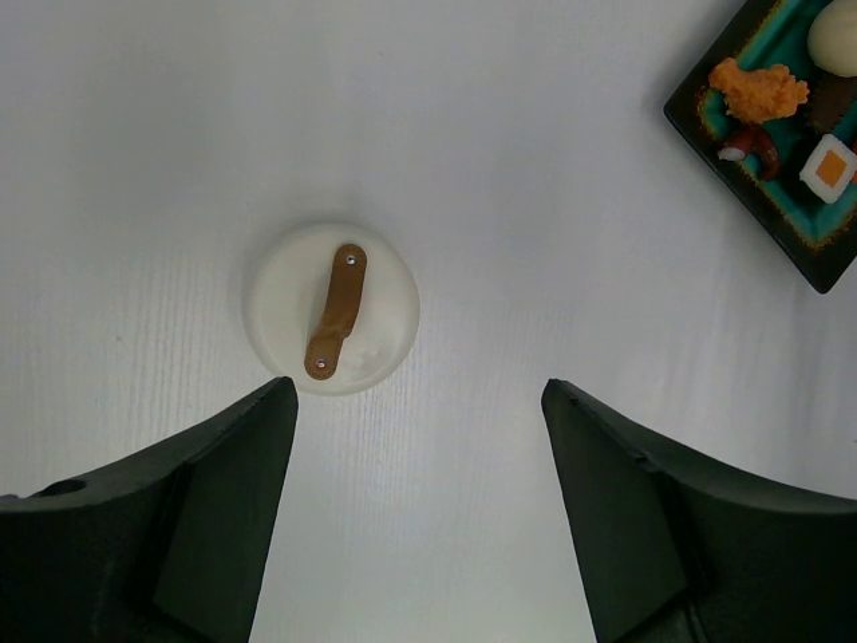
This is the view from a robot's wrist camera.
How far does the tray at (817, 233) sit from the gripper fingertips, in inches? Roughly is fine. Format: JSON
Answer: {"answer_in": 16}
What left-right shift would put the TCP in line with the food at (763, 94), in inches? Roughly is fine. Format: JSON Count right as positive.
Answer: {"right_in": 9}
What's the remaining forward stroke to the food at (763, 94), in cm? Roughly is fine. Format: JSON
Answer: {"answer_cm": 26}
